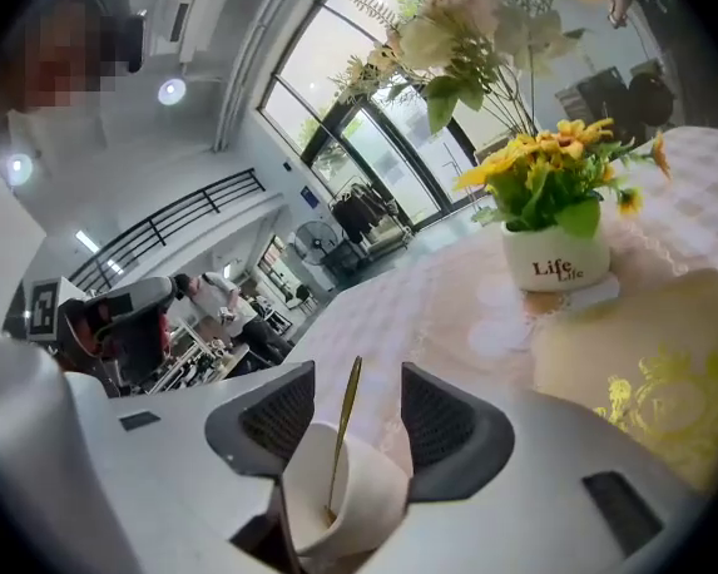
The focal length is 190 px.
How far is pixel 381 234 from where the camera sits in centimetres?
376.9

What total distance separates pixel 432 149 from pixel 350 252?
245.2 cm

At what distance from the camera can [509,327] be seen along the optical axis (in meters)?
0.175

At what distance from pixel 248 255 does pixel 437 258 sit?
21.955 feet

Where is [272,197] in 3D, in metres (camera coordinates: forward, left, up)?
(3.822, 1.973, 2.019)

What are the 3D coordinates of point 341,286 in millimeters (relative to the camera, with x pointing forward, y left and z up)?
(4014, 372, 11)

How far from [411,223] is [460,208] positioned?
0.913 meters

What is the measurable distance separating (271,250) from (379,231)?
142.13 inches

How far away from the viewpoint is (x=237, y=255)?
5.087 m

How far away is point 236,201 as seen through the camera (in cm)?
347.2

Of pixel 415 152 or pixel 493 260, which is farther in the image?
pixel 415 152

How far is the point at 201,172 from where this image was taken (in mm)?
3048

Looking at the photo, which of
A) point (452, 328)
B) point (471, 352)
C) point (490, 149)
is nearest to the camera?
point (471, 352)

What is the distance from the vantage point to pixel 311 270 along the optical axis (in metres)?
4.433

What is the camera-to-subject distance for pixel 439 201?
2.752 m

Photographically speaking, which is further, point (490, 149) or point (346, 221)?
point (346, 221)

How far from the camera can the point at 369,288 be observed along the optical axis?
22.06 inches

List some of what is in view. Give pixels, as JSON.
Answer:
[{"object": "vase", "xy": [558, 261]}]
